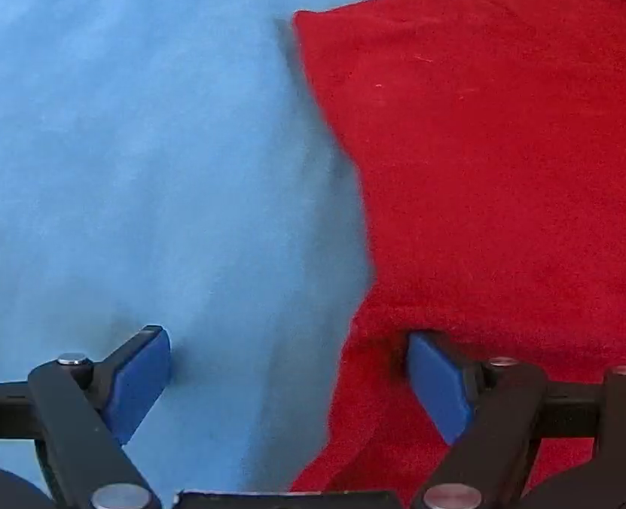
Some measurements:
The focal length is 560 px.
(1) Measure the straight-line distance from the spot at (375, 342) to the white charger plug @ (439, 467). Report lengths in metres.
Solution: Not in the image.
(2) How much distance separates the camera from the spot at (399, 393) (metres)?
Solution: 0.143
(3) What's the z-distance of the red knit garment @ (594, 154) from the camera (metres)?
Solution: 0.175
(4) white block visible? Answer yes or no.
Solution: No.
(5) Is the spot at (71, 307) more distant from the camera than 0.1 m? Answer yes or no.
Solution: Yes.
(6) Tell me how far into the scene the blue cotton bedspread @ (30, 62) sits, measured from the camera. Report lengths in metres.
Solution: 0.200
